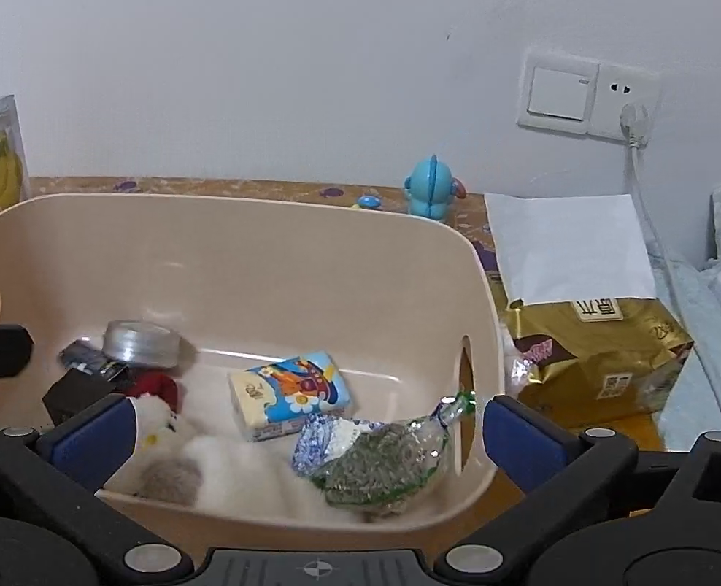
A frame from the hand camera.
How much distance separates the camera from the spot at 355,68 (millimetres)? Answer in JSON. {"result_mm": 549}
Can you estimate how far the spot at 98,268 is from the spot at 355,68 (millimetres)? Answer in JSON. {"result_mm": 354}
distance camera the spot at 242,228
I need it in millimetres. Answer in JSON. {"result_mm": 316}
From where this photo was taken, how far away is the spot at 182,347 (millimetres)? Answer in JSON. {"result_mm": 361}
